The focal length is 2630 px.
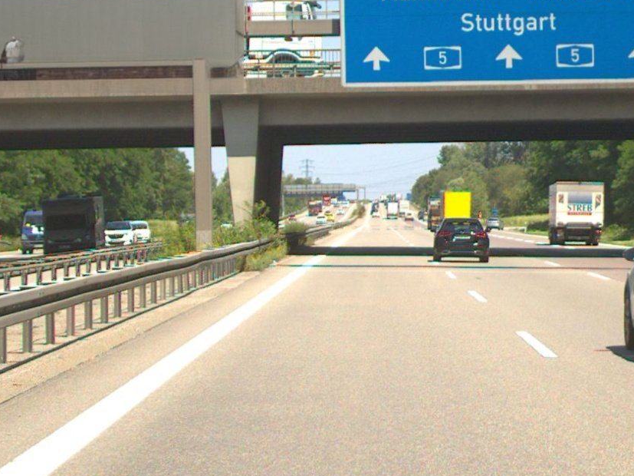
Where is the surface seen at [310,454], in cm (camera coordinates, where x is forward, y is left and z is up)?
(1653, 4, -135)

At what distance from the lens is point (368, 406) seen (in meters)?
20.6

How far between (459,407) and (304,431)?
2648mm

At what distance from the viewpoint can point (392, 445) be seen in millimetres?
17265

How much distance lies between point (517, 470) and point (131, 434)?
11.3 feet

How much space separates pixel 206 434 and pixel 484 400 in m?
3.77

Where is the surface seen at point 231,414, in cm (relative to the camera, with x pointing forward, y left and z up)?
(1960, 64, -131)

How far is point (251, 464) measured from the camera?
1599cm

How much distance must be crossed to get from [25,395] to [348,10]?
54.7 m

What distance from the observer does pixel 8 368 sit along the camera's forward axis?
82.5 feet

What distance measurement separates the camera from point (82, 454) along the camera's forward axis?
54.1ft

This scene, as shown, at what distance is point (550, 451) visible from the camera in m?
16.8

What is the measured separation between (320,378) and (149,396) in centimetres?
304

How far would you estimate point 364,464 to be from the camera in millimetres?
15905

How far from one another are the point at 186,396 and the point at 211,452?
4.98 metres

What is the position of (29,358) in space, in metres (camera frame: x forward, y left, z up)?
(26.56, 2.89, -1.21)

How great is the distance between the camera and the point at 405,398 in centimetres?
2157

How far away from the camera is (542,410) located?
20013mm
